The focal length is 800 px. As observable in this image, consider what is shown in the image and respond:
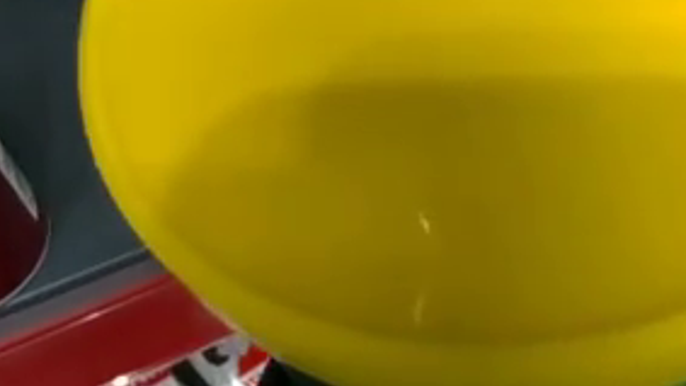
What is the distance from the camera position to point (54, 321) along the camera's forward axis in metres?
0.288

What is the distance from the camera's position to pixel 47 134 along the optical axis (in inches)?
13.10

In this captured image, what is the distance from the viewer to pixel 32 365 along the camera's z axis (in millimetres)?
291

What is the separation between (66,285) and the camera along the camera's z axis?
0.294 m
